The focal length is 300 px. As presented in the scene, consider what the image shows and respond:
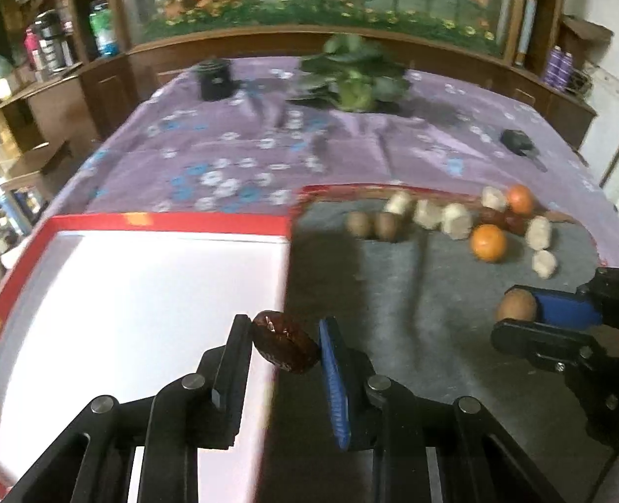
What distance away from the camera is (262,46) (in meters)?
1.045

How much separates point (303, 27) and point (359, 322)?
1.262 meters

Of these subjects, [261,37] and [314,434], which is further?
[261,37]

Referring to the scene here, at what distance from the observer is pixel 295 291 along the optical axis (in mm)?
217

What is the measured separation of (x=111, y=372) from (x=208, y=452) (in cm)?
8.8

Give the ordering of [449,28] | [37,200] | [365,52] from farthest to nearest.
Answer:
1. [37,200]
2. [449,28]
3. [365,52]

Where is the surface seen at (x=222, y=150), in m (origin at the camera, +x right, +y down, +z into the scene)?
(-0.104, -0.123, 0.342)

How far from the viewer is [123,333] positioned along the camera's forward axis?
0.182 m

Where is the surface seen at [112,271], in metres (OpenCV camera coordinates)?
(-0.168, 0.017, 0.219)

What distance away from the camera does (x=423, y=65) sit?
1107mm

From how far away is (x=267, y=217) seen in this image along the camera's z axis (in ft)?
0.732

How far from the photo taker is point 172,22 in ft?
3.117

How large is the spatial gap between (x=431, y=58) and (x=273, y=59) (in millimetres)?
912

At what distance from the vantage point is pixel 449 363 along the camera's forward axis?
184 mm

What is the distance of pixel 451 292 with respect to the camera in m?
0.222

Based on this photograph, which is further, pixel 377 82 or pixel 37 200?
pixel 37 200

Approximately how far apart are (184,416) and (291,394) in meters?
0.118
